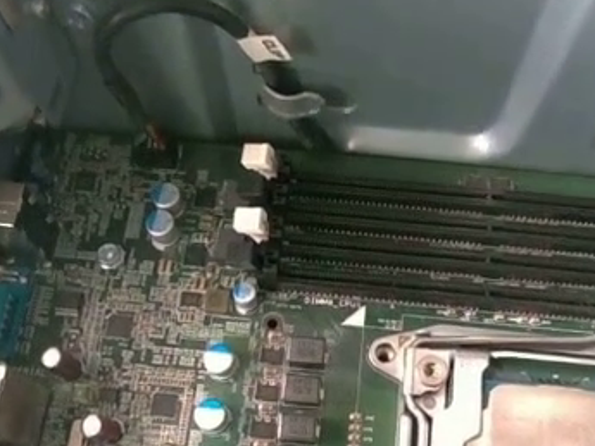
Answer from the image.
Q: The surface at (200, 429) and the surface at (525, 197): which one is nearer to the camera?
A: The surface at (200, 429)
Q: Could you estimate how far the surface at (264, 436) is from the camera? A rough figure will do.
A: Approx. 0.18 meters
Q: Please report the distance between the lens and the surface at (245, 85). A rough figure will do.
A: Approx. 0.19 meters
